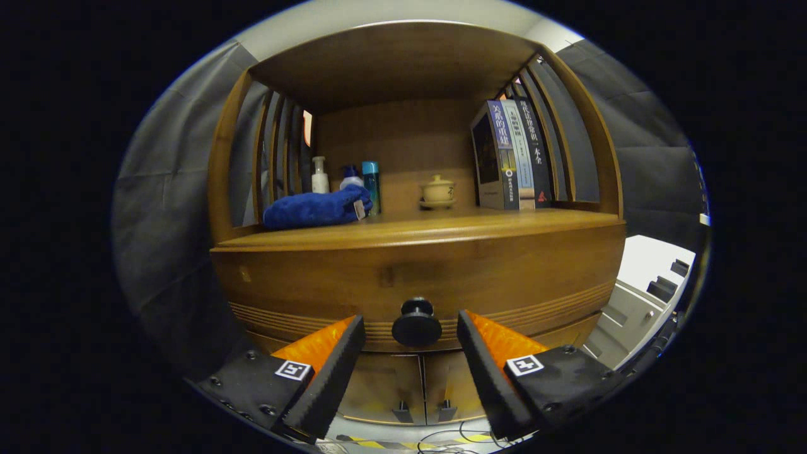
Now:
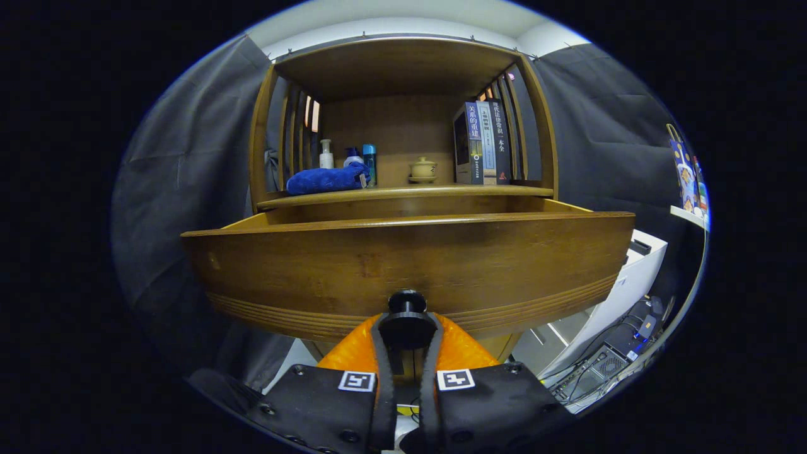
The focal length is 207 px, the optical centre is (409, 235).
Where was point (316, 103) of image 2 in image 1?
[308, 114]
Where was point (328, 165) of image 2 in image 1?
[321, 188]
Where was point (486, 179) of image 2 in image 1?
[522, 202]
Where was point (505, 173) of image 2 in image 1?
[544, 193]
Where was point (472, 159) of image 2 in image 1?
[503, 176]
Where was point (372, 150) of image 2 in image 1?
[373, 168]
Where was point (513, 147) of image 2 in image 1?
[553, 158]
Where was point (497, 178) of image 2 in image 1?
[535, 200]
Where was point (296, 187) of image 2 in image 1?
[272, 220]
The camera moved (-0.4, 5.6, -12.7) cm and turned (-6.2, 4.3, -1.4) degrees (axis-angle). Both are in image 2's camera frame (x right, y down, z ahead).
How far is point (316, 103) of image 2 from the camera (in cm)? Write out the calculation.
Match in image 1: (308, 114)
Lens distortion: too large to triangulate
Depth ≈ 52.9 cm
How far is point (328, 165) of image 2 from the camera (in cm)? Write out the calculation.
Match in image 1: (321, 188)
Lens distortion: too large to triangulate
Depth ≈ 59.4 cm
